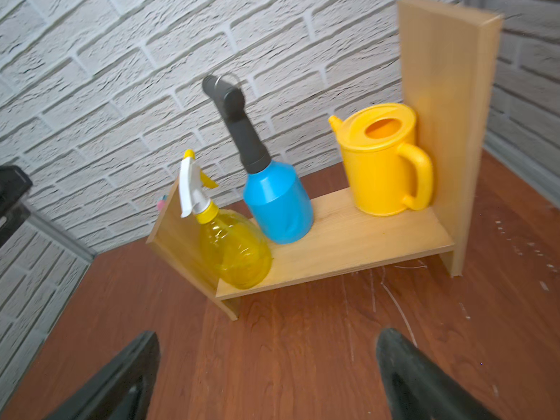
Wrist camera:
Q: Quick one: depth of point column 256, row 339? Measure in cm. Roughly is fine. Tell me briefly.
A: About 42 centimetres.
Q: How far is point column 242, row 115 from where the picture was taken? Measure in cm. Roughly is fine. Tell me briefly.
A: I'd estimate 29 centimetres.
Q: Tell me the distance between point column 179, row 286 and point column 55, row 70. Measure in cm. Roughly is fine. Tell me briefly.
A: 51 centimetres or so.
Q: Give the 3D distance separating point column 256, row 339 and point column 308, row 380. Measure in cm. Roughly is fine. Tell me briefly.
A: Somewhere around 11 centimetres.
